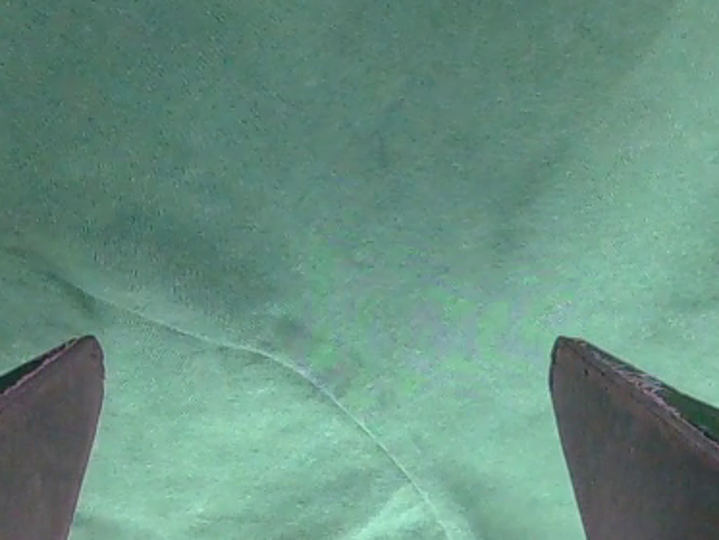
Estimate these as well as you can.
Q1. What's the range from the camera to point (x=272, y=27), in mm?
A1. 132 mm.

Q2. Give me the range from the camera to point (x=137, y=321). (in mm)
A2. 163 mm.

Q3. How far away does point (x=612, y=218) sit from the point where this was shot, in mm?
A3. 169 mm.

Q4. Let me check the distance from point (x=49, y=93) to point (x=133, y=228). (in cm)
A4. 3.1 cm.

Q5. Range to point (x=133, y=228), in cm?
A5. 14.9 cm.

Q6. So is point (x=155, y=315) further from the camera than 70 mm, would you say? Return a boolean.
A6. True

